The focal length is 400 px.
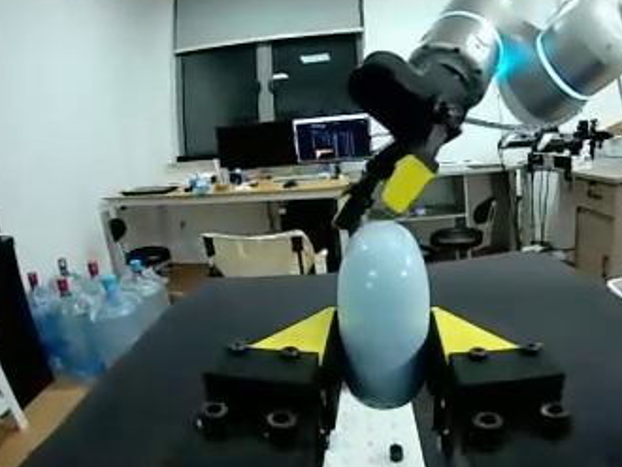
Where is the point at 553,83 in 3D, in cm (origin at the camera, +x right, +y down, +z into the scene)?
(26.6, -16.0, 35.7)

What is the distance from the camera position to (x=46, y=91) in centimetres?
185.8

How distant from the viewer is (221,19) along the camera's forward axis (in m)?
2.830

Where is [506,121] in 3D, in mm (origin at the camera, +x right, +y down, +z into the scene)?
(1491, -837, 2694)

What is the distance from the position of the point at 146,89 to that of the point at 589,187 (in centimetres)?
324.3

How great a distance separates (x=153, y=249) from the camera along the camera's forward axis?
2.475 metres

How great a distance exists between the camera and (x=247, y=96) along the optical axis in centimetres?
301.9

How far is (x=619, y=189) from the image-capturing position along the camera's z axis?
1.369m

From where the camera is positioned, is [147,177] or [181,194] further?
[147,177]

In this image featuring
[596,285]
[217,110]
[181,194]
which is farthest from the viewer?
[217,110]

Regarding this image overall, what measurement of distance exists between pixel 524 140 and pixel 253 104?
2048mm

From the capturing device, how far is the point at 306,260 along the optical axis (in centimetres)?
162.6

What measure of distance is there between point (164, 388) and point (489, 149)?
9.437 feet

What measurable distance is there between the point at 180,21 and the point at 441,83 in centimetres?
324.4

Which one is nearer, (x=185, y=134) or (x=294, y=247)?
(x=294, y=247)

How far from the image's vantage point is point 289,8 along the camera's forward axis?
274.4 centimetres

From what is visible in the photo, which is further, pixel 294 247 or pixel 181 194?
pixel 181 194

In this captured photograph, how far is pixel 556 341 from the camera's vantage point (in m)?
0.386

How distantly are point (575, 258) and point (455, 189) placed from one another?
1090 mm

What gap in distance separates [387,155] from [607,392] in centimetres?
33.2

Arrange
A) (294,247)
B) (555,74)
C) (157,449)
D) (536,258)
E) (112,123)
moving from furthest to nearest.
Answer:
(112,123) > (294,247) > (536,258) > (555,74) > (157,449)

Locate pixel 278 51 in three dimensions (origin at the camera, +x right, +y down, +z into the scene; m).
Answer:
(-0.299, -1.418, 2.911)

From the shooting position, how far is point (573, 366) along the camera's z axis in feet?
1.090
